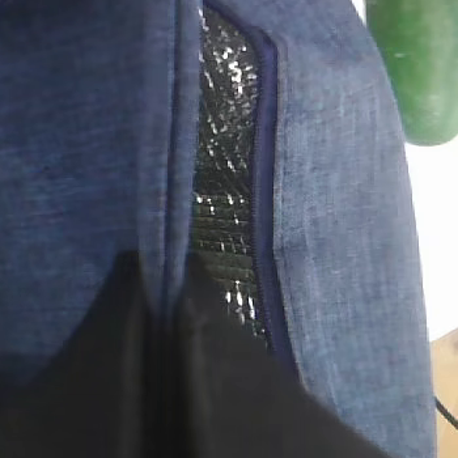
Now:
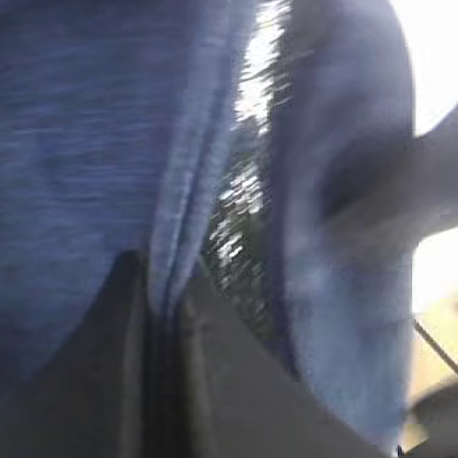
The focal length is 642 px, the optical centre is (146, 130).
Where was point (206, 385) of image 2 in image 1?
on the gripper
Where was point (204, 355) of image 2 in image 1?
on the gripper
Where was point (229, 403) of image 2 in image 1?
on the gripper
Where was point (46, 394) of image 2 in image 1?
on the gripper
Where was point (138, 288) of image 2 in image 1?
on the gripper
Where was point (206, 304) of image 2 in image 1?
on the gripper
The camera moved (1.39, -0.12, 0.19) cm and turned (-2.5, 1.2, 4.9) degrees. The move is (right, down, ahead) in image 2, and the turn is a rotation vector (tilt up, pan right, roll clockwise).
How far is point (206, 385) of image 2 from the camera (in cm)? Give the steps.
Match in image 1: it moves with the camera, so can't triangulate
Depth by eye ≈ 7.6 cm
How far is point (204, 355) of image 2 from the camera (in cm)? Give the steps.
Match in image 1: it moves with the camera, so can't triangulate
Depth by eye ≈ 8.3 cm
